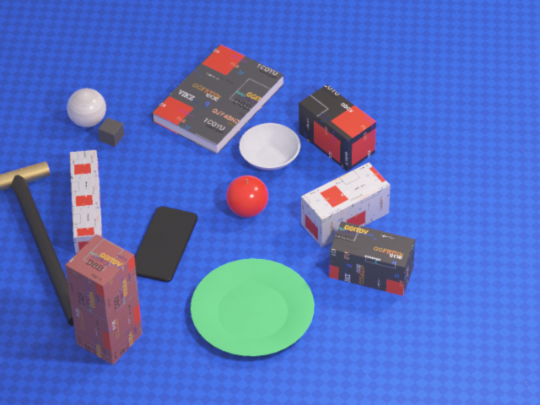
Query: how far is pixel column 180, row 387 from the box at column 104, row 299 in real life
In m, please.
Result: 0.20 meters
Query: what is distance between the phone at column 164, row 243 and pixel column 382, row 188
In m, please.
Result: 0.37 meters
Query: Pixel column 255, row 22 to pixel column 328, row 351, how far? In m, please.
Result: 0.76 meters
Query: I want to know how far the phone at column 164, row 243 is from the camera. In m, please.
Result: 3.08 meters
Query: Depth estimate for the box at column 104, row 299, please. In m, please.
Result: 2.80 meters
Query: What depth would a depth sensor at the camera report for pixel column 328, row 351? In m, please.
Result: 2.94 meters
